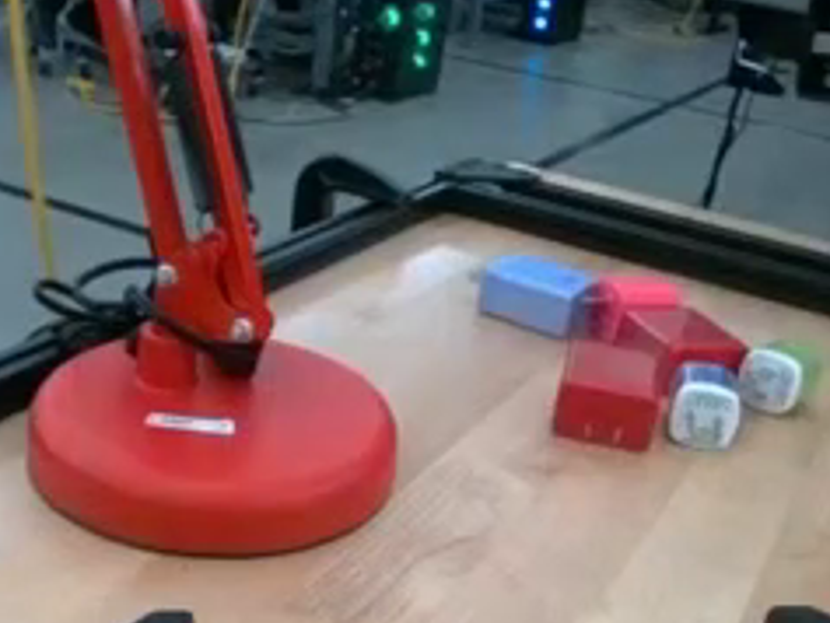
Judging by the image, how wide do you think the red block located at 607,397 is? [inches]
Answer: 1.6 in.
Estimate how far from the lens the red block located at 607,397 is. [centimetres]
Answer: 50.4 cm.
